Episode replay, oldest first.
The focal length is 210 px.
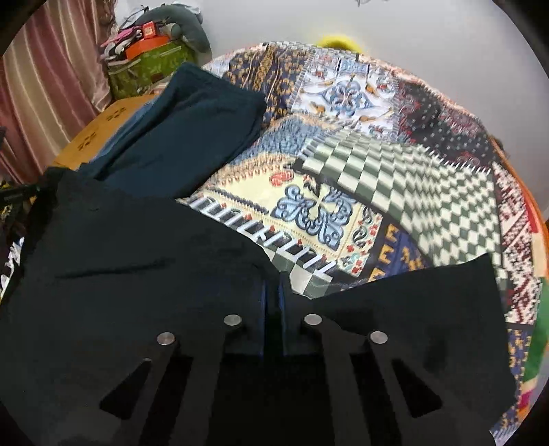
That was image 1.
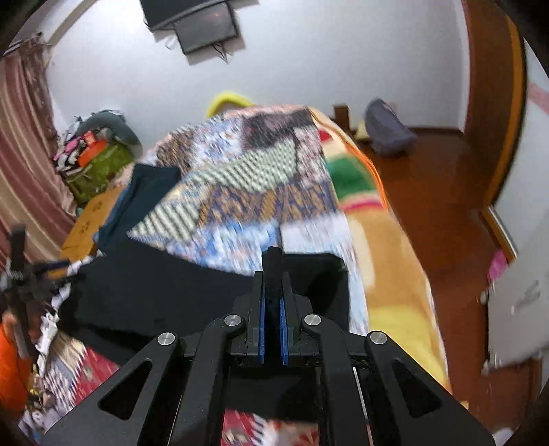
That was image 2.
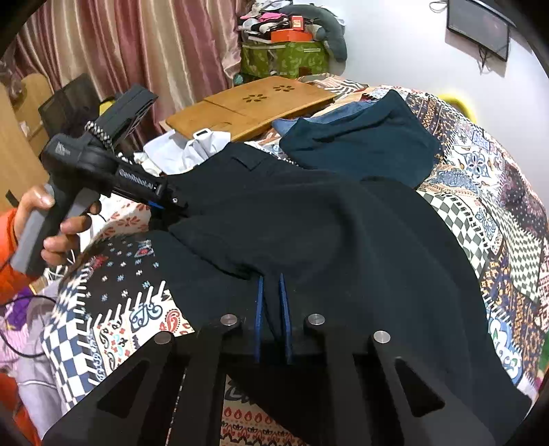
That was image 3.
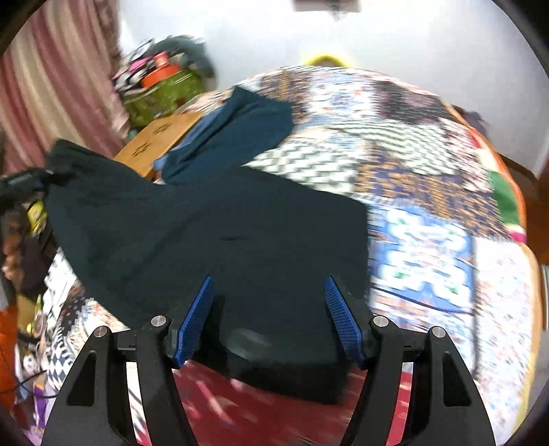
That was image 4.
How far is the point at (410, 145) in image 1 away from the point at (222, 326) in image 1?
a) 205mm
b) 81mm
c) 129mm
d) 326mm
d)
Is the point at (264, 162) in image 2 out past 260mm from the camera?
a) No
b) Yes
b)
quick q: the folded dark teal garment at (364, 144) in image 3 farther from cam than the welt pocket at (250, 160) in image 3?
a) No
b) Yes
b)
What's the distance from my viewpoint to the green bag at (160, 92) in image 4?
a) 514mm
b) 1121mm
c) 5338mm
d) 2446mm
b)
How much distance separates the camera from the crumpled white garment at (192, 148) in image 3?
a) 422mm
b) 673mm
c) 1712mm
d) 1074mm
a)
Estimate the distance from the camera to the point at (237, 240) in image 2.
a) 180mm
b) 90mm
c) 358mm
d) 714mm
c)
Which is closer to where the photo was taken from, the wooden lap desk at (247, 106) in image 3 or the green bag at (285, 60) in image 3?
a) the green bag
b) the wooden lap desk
b)
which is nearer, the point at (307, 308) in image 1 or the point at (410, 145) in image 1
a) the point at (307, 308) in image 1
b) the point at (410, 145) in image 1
a)
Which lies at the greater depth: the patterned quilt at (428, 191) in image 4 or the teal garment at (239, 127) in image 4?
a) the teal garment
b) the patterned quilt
a)
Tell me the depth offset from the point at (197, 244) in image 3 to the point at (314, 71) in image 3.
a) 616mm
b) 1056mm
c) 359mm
b)
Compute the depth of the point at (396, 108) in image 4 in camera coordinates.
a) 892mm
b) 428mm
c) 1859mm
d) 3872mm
b)
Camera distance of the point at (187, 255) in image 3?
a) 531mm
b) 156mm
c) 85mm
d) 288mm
b)
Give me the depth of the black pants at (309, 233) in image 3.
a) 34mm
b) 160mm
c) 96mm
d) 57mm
b)
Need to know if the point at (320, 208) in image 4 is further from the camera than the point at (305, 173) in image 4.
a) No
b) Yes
a)
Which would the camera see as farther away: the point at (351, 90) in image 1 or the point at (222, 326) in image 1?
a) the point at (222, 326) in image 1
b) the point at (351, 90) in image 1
b)
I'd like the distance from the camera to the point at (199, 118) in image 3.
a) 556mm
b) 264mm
a)
